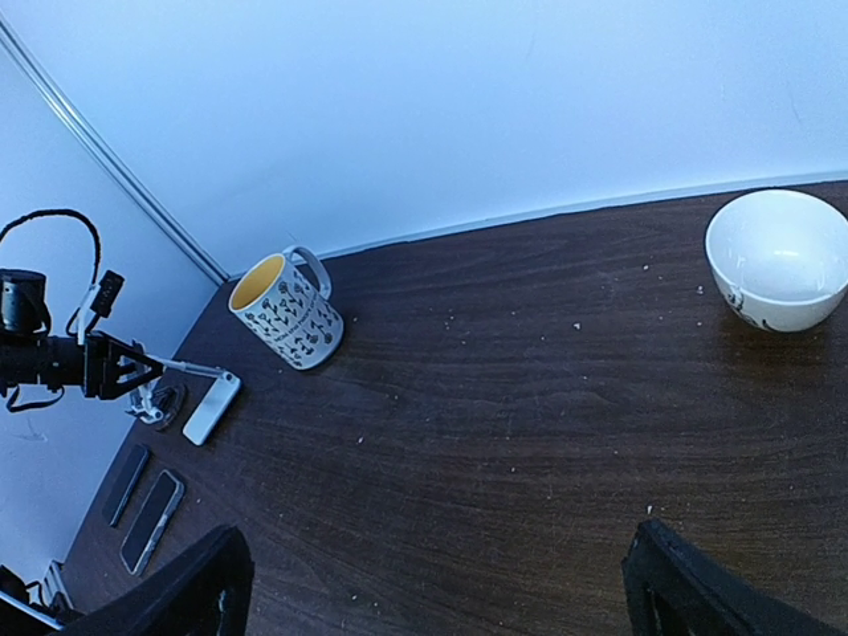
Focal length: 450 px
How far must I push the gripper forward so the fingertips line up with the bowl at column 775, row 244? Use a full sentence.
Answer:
The approach-axis offset between the TCP and the bowl at column 775, row 244 is 21.9 cm.
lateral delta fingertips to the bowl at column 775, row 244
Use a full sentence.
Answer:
The arm's lateral step to align the jaws with the bowl at column 775, row 244 is 27.2 cm to the right.
